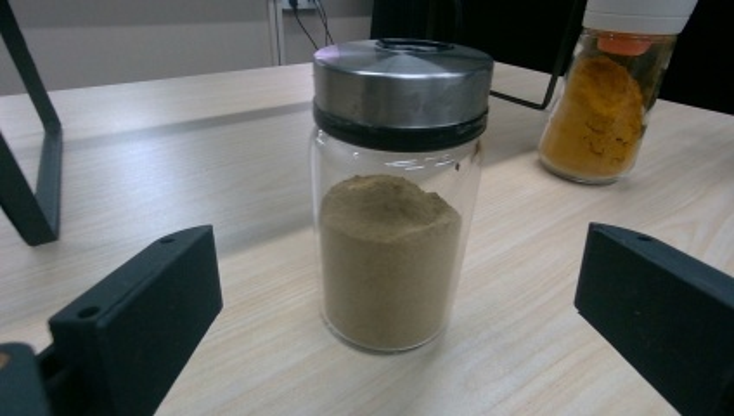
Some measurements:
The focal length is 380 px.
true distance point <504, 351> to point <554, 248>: 10 cm
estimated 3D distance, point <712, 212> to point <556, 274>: 17 cm
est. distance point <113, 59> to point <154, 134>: 126 cm
